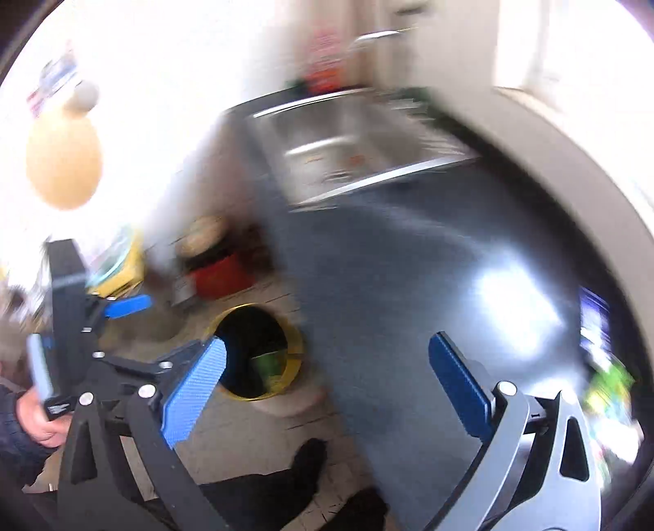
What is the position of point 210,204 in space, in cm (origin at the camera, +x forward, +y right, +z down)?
(104.9, -54.5, -29.7)

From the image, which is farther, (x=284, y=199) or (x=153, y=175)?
(x=153, y=175)

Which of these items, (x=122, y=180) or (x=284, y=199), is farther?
(x=122, y=180)

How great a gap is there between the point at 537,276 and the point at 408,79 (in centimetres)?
63.2

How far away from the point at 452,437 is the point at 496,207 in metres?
0.38

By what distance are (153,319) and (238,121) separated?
0.93 meters

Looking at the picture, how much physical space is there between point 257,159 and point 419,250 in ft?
1.28

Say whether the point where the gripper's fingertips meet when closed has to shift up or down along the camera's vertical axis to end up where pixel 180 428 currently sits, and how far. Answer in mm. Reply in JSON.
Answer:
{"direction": "down", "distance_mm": 19}

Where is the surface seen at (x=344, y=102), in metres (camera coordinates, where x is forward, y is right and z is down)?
(0.670, 0.050, -0.522)

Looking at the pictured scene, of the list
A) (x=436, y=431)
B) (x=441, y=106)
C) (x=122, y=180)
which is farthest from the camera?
(x=122, y=180)

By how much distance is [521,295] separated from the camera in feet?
0.92

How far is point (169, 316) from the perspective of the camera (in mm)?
1026

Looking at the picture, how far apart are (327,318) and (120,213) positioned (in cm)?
112.4

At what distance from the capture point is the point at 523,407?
0.05 meters

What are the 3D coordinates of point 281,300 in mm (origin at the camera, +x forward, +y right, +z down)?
(1178, -225, 153)

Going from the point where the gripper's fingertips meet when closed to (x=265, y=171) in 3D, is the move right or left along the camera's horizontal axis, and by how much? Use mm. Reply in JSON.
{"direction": "left", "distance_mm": 129}

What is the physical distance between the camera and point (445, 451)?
199 millimetres

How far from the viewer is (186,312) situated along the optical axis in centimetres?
113.7

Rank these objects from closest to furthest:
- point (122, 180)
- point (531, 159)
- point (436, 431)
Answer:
point (436, 431) → point (531, 159) → point (122, 180)

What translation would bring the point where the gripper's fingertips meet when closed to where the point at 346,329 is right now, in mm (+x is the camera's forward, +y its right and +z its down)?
(161, 20, 36)

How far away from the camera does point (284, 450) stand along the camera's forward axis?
0.80 meters

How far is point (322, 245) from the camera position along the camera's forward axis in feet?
1.18

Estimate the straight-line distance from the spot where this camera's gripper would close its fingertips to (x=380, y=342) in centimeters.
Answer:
16.7

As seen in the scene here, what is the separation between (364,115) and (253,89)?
0.44 metres

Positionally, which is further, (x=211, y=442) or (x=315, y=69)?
(x=211, y=442)

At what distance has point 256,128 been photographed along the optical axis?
23.69 inches

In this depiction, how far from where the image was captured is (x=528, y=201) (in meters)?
0.37
